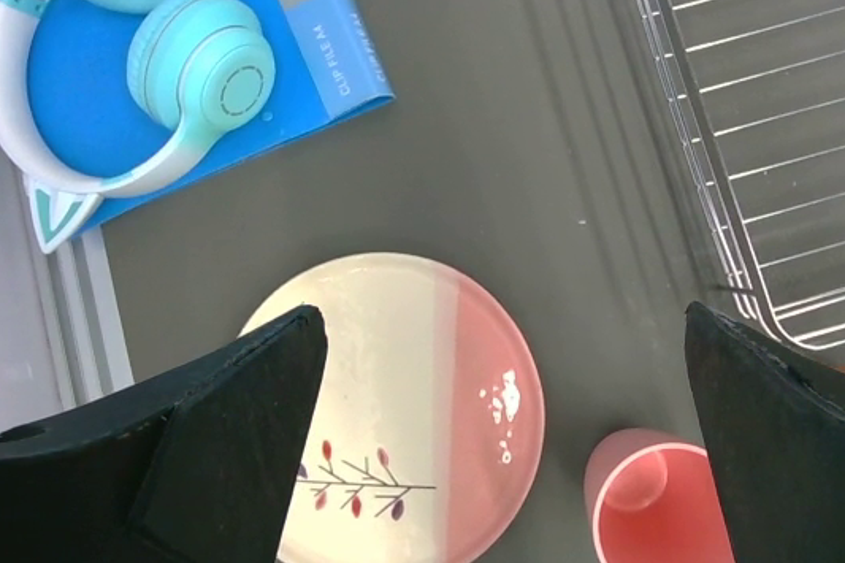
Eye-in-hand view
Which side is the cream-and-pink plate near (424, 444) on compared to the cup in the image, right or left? left
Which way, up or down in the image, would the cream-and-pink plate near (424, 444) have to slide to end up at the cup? down
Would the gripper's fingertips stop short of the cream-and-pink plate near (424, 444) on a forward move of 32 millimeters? yep
